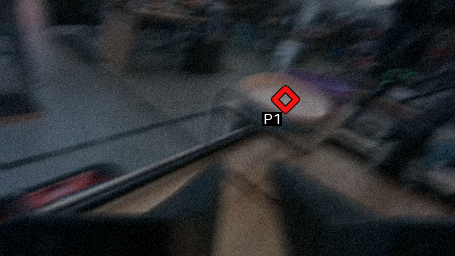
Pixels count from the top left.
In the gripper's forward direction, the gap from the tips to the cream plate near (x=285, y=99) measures 38.4 centimeters.
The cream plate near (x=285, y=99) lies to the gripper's right.
